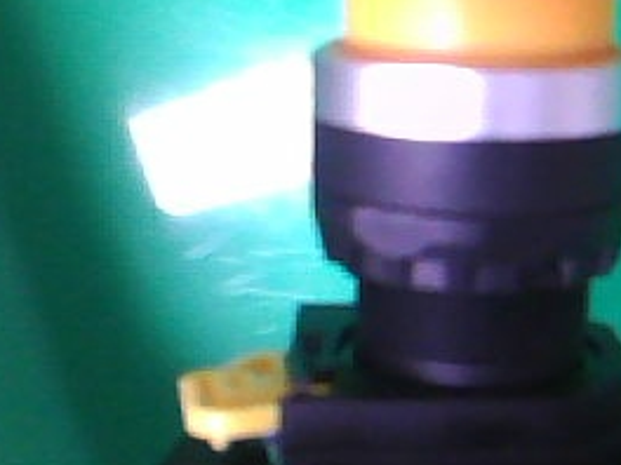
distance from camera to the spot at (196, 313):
7 inches.
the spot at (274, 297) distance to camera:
7 inches.
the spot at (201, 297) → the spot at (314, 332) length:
3 inches.
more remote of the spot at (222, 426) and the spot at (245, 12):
The spot at (245, 12).
